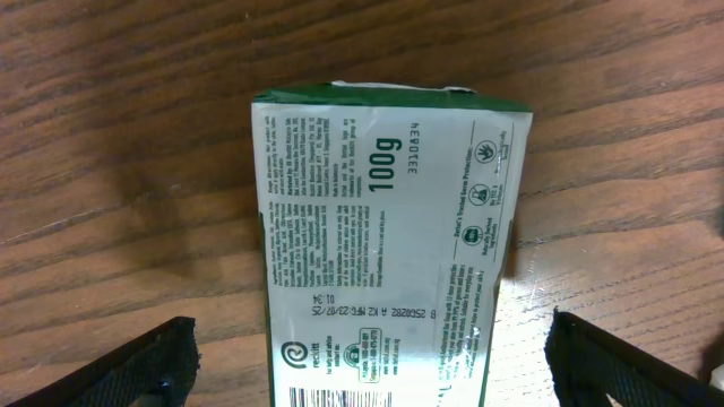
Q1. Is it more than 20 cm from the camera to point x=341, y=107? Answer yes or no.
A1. no

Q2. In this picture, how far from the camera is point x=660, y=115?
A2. 9.6 cm

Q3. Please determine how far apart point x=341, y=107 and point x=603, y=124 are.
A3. 7.3 cm

